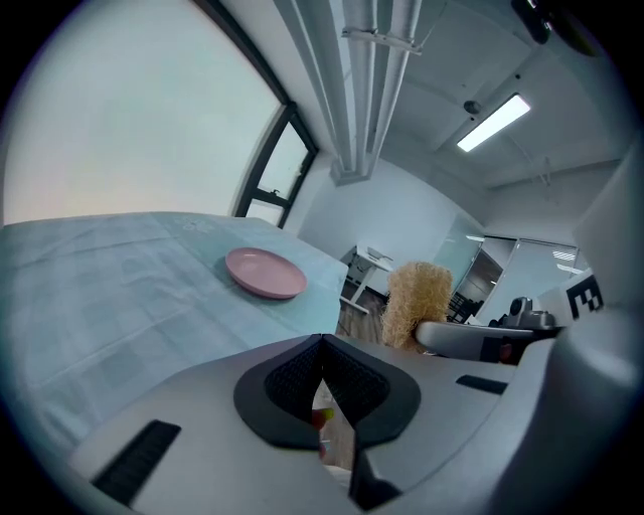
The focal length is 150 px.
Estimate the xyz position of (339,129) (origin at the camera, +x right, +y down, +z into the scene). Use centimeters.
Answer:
(20.1, -145.4, 139.5)

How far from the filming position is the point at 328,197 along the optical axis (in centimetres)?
265.3

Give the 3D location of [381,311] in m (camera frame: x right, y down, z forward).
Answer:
(1.010, 0.886, 2.383)

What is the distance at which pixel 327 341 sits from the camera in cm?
9.8

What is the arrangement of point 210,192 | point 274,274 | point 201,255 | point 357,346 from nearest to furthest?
1. point 357,346
2. point 201,255
3. point 274,274
4. point 210,192

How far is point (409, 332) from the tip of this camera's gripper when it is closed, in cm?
7.5

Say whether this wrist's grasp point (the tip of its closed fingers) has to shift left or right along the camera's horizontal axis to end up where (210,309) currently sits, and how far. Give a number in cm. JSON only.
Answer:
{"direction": "left", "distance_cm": 21.7}

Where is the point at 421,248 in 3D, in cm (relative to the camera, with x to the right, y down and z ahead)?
(185.3, -18.2, 254.2)

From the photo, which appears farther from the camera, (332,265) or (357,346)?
(332,265)

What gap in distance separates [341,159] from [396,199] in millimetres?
1202

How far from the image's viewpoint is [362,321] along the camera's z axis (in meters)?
1.874

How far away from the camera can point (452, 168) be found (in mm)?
2095

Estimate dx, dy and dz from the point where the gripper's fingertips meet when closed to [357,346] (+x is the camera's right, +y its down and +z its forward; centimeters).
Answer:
(1.5, 0.4, -2.1)

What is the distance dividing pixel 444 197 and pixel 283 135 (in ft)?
9.411

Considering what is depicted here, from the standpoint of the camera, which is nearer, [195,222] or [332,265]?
[195,222]

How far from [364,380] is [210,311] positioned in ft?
0.954

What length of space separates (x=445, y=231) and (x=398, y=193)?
116.0 centimetres

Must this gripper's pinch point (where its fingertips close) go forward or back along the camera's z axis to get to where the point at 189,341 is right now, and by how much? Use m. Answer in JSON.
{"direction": "forward", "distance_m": 0.058}

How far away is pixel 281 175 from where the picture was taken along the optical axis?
152.0 cm

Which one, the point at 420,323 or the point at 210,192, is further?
the point at 210,192

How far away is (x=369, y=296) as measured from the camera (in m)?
2.759

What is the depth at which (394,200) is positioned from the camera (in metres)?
2.476

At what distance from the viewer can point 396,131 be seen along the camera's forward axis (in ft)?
7.102

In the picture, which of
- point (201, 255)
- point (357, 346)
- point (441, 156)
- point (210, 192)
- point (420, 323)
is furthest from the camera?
point (441, 156)

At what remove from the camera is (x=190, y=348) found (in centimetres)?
16.0

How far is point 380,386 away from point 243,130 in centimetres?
138.2

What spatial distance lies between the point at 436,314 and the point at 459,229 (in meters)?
3.422
